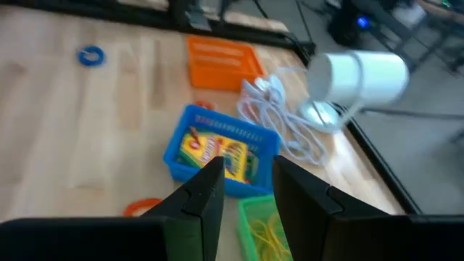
### Which of the two, the blue basket near (262, 138) or the green basket near (257, 207), is closer to the gripper's fingertips right now?
Options: the blue basket | the green basket
the green basket

### Based on the image, should the gripper go left or right to approach the yellow crayon box near (205, 145)?
Options: right | left
left

### Moving the green basket near (257, 207) toward the yellow crayon box near (205, 145): up or down, as seen in the picture?
Options: down | up
up

### Along the gripper's pointing axis, does a displacement of 21 in leave the fingertips short of the plane level with the yellow crayon box near (205, 145)?
Options: Yes | No
No

